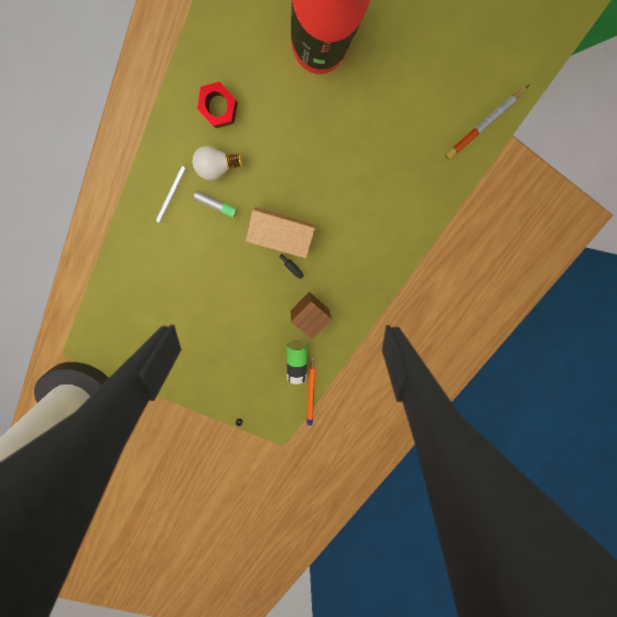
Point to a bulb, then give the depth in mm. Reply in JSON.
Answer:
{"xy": [214, 162], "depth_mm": 300}

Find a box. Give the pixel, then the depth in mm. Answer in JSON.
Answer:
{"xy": [280, 233], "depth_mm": 322}

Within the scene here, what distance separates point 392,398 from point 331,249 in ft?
0.785

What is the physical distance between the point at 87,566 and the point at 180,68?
78.0cm

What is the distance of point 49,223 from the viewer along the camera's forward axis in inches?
40.66

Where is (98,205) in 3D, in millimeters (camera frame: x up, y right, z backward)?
(110, -224, -335)

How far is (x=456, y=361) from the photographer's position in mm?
441

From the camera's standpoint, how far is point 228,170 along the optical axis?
1.080 ft

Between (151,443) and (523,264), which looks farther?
(151,443)

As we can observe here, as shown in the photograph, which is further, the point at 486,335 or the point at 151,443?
the point at 151,443

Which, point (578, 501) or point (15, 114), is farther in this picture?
point (15, 114)

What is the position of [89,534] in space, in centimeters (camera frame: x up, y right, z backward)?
(-37.9, -36.6, -52.7)

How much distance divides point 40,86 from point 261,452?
1.172 metres

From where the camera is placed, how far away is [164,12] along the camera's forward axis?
0.915ft

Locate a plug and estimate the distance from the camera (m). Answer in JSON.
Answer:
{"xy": [292, 267], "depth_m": 0.363}

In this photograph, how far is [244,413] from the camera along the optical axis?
0.450 m

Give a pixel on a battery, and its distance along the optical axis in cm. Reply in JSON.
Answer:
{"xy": [215, 204], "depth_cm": 33.1}

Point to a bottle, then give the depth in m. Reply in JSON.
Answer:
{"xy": [324, 31], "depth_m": 0.217}

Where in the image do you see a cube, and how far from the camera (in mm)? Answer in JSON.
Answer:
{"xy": [310, 315], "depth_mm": 361}

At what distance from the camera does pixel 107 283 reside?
367mm

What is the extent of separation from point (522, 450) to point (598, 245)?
1.103 m

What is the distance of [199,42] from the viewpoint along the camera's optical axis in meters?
0.288

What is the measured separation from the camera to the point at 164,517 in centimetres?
52.2
